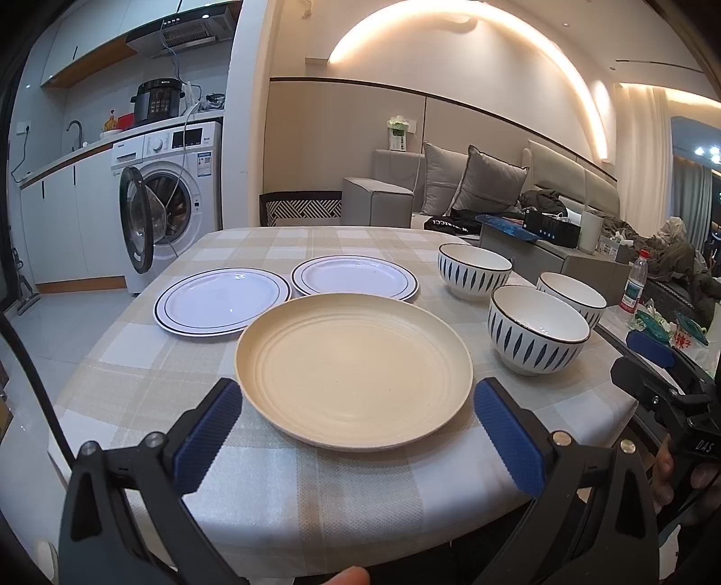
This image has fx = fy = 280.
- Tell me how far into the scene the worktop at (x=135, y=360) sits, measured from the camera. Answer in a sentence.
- As far as I can tell, the worktop at (x=135, y=360) is 20.7 centimeters from the camera.
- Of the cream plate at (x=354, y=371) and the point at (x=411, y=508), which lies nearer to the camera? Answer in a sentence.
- Of the two, the cream plate at (x=354, y=371) and the point at (x=411, y=508), the one nearest the camera is the point at (x=411, y=508).
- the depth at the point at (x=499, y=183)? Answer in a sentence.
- The estimated depth of the point at (x=499, y=183) from the camera is 131.2 centimeters.
